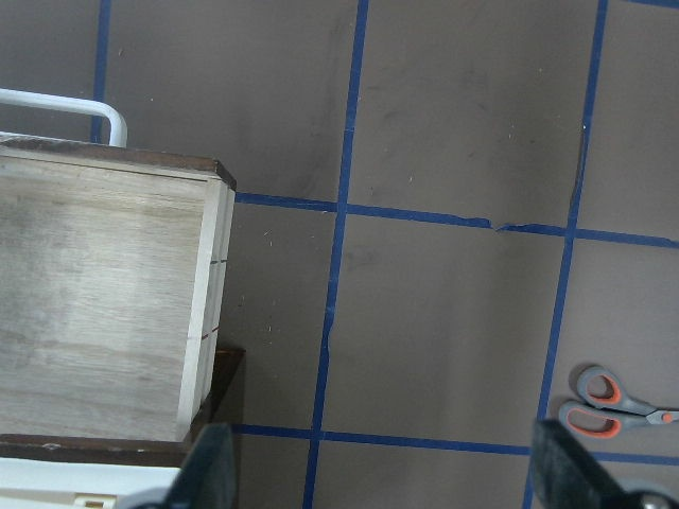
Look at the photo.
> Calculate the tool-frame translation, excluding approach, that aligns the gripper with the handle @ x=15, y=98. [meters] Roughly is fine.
left: 0.24 m / up: 0.15 m
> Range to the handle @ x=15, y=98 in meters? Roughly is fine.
0.33 m
